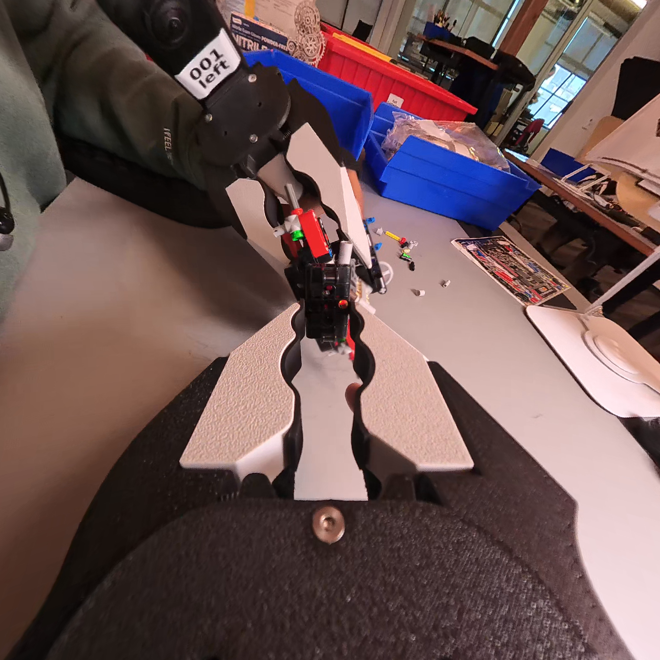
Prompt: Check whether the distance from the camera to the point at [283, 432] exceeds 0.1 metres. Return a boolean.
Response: False

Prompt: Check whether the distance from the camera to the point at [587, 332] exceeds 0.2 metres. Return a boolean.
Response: True

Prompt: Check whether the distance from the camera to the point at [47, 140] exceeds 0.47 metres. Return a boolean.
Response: False

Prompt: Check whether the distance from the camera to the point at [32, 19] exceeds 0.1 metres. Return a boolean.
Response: True

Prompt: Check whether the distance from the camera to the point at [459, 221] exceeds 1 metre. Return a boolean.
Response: False

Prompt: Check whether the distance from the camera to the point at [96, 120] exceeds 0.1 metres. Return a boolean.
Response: True

